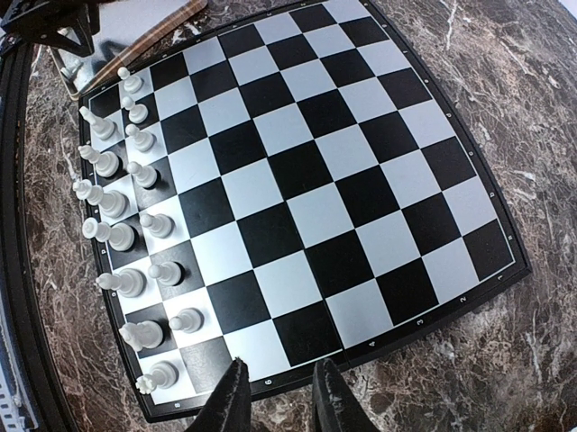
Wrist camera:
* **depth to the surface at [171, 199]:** 19.6 cm
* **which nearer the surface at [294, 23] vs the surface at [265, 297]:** the surface at [265, 297]
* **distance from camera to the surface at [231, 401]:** 6.7 cm
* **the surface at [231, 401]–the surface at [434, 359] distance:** 16.2 cm
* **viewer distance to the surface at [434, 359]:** 17.2 cm
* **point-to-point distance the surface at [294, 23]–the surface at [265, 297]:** 21.2 cm
